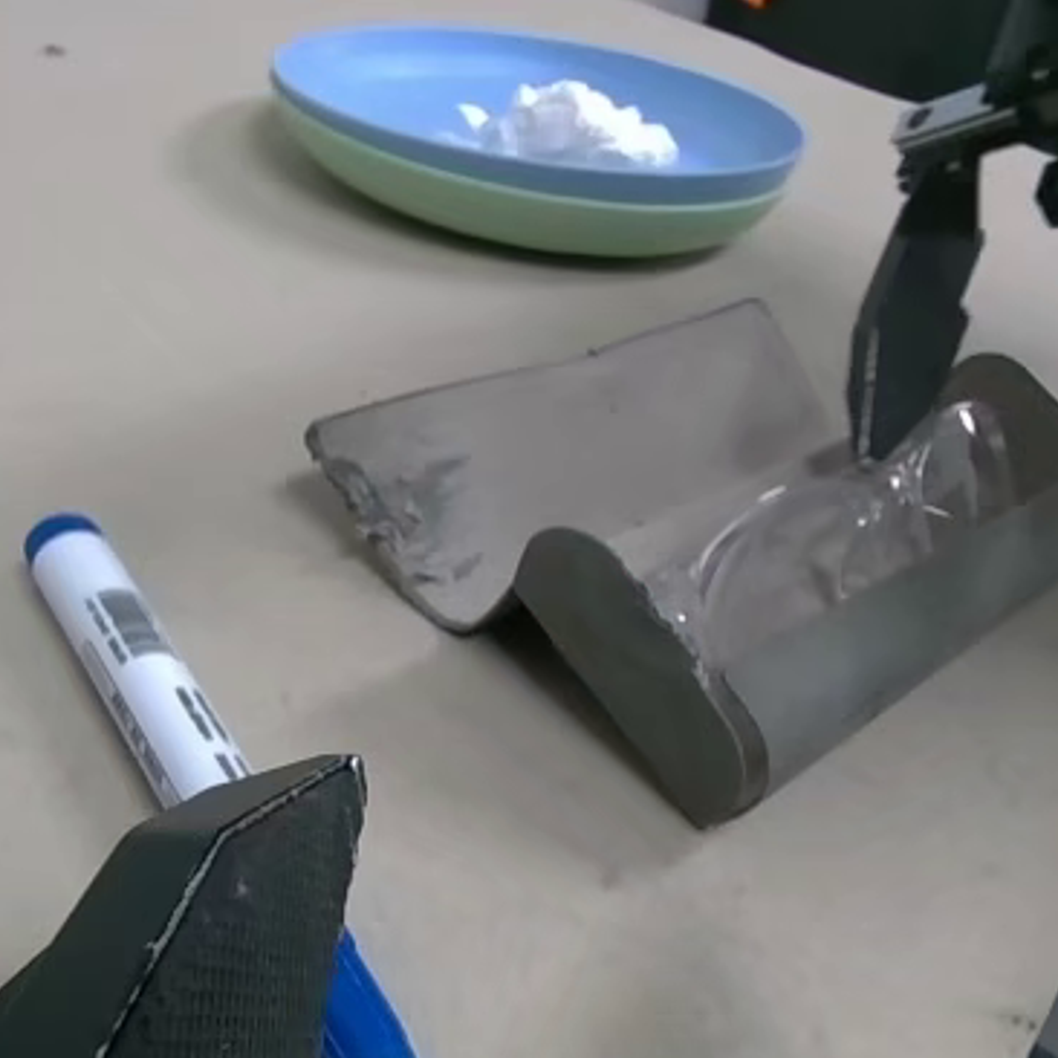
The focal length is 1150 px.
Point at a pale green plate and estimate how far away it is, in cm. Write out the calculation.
Position in the image: (484, 209)
Opposite edges: (312, 157), (735, 235)
Size in pixels = sqrt((735 - 312)**2 + (235 - 157)**2) = 430 px
Actual size ~ 12.1 cm
Distance from the camera = focal length * actual size / size in pixels = 1150 * 12.1 / 430 = 32.4 cm
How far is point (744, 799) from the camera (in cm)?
16.0
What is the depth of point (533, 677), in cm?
17.7
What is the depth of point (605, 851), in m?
0.15
